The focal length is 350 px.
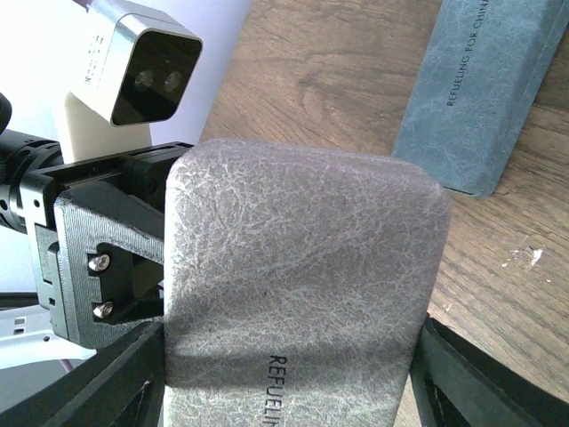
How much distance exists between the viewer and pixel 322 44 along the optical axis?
0.38 meters

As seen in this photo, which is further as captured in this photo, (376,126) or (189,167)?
(376,126)

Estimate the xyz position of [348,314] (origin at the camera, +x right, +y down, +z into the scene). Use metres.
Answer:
(0.016, 0.025, 0.085)

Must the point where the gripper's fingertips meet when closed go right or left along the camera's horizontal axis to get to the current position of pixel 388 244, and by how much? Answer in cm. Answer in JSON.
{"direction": "right", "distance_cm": 2.3}

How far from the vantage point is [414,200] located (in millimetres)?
78

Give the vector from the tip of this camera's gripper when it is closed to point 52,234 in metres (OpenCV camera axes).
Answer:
(-0.090, -0.026, 0.038)

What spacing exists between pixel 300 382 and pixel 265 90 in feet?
1.38

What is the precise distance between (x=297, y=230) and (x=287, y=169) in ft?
0.05

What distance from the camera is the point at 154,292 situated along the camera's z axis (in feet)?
0.53

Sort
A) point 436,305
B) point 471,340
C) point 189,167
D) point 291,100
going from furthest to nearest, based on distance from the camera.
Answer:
point 291,100 > point 436,305 > point 471,340 > point 189,167

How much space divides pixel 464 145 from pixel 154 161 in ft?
0.58

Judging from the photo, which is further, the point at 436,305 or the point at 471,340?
the point at 436,305

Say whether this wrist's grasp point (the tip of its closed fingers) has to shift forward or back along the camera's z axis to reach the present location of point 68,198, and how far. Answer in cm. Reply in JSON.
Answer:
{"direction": "forward", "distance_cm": 2.4}

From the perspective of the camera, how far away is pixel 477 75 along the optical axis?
207 mm

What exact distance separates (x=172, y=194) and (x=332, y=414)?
0.07 m

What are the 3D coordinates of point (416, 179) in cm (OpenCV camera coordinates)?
(3.1, -0.8, 8.0)

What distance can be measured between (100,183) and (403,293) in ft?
0.37

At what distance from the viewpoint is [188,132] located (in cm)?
64.4

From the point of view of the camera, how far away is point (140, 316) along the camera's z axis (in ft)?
0.44

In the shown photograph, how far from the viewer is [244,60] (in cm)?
51.1

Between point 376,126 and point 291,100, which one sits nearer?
point 376,126

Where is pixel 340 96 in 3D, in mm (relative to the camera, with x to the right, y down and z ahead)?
(57, -117, 345)

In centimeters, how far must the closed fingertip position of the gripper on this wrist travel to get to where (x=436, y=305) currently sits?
18.5

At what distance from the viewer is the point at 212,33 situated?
0.57 m

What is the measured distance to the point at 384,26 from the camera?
1.024 feet

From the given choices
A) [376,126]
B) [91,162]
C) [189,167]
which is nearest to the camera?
[189,167]

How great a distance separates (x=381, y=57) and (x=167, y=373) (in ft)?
1.04
